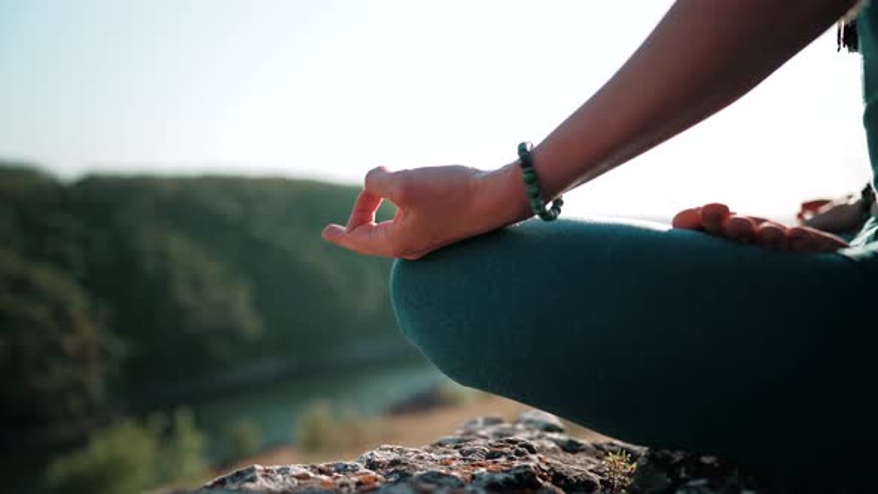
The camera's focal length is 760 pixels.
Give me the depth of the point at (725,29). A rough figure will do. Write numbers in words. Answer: five hundred eight millimetres
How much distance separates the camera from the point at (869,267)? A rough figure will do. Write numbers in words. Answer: five hundred three millimetres
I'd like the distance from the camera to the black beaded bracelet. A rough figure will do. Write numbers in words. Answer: five hundred seventy-eight millimetres
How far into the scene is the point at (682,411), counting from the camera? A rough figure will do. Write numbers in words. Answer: five hundred sixty-three millimetres
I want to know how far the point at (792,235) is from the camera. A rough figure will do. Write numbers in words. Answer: five hundred thirty-five millimetres
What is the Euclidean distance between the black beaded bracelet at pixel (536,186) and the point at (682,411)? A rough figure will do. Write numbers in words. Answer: one hundred ninety-nine millimetres
